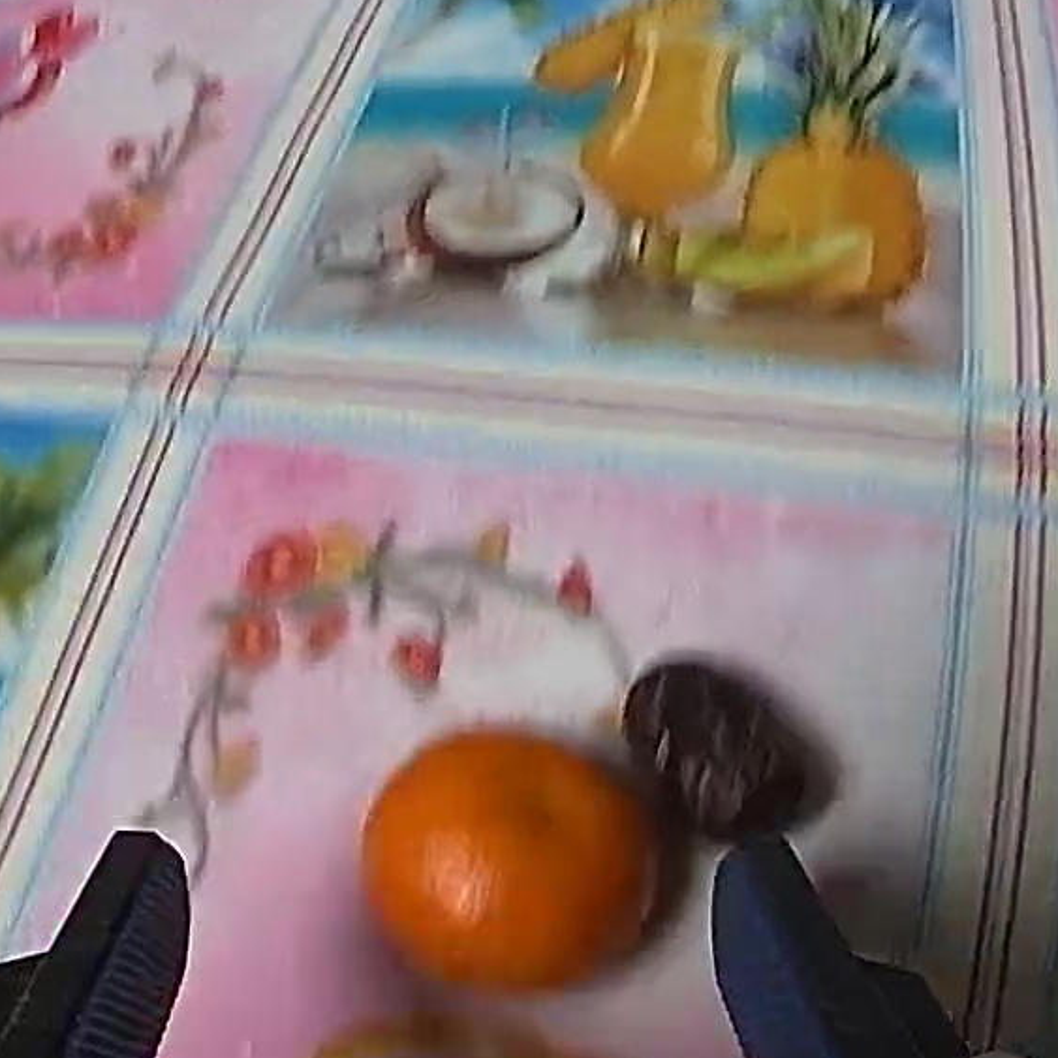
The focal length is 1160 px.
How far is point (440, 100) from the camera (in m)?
0.230
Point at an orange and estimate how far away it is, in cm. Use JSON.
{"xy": [502, 848], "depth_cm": 12.7}
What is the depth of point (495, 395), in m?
0.190
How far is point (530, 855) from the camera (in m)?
0.126
